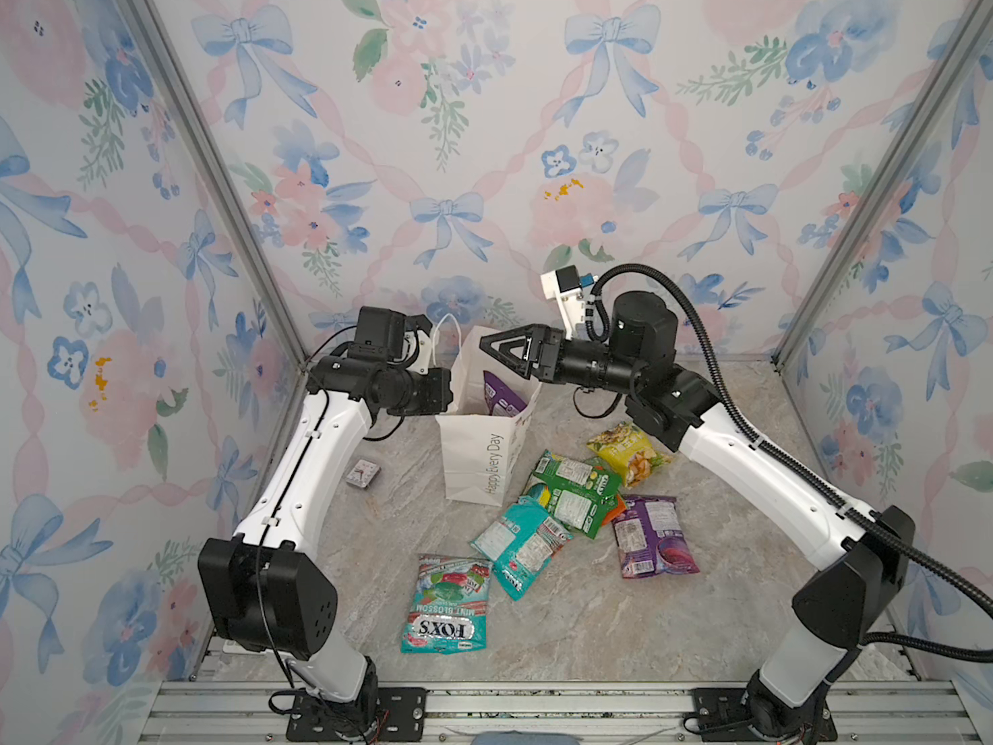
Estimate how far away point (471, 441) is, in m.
0.82
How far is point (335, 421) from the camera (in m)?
0.53
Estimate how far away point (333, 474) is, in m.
0.52
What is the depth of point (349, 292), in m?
1.13
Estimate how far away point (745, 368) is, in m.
1.22
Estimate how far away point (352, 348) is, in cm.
62.5
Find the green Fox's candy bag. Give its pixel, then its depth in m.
(580, 493), 0.945 m
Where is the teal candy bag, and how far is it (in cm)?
(525, 541), 89.0 cm
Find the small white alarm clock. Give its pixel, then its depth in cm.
(365, 472), 99.9 cm
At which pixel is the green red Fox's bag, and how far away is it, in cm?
(455, 590), 84.2 cm
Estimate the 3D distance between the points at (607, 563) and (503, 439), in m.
0.31
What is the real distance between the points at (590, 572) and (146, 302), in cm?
82.4
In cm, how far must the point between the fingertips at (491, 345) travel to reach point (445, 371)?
9.3
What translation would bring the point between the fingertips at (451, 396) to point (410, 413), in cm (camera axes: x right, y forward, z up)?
-4.8, -8.8, -2.8
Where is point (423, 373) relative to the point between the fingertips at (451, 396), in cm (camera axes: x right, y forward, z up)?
-2.8, -9.6, 3.1
